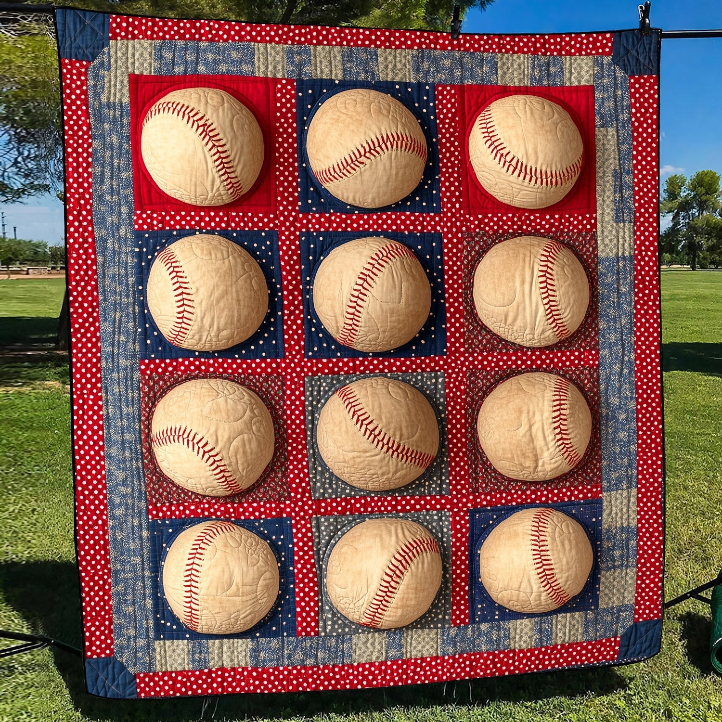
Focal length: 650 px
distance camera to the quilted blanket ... 1.65 metres
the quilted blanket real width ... 1.48 metres
